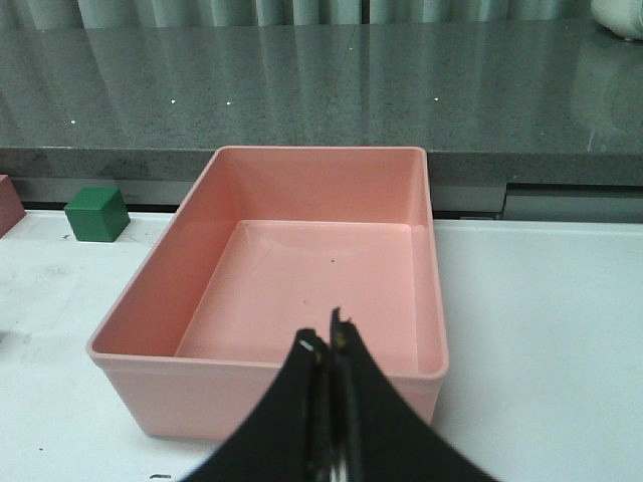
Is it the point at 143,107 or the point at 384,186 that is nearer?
the point at 384,186

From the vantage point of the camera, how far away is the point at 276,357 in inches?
17.40

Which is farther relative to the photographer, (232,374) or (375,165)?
(375,165)

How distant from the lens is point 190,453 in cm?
37.8

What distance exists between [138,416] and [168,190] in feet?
1.101

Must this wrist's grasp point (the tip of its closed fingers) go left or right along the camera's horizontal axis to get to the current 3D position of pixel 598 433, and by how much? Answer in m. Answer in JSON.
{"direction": "right", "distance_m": 0.206}

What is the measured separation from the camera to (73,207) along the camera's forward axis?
591 mm

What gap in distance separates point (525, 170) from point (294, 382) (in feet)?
1.756

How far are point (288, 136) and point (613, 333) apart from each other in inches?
16.01

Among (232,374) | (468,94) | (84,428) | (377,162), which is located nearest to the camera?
(232,374)

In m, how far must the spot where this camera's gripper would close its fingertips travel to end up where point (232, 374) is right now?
0.220

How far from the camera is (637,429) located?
14.69 inches

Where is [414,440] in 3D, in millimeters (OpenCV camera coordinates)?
(14, 30, 70)

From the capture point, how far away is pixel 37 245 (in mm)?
615

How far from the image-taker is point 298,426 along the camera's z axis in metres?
0.075

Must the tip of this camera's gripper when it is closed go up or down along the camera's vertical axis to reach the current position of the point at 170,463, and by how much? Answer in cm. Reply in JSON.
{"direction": "down", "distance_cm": 14.3}

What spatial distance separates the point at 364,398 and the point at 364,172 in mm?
496

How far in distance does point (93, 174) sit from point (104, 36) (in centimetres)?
60.3

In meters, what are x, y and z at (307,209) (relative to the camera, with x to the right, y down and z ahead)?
(-0.013, -0.025, 0.606)

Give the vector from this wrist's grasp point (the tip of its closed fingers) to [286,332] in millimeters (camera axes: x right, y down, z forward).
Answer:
(-33, 65, 349)

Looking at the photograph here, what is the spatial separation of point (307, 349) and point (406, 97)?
2.160 feet

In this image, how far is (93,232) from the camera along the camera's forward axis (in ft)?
1.984

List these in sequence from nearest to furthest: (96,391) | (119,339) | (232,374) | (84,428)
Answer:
(232,374), (119,339), (84,428), (96,391)

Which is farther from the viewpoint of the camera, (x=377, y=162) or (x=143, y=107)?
(x=143, y=107)

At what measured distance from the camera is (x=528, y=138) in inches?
22.84

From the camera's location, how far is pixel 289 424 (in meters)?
0.075

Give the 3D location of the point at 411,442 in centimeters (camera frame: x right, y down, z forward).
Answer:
(1.3, 3.0, 6.9)
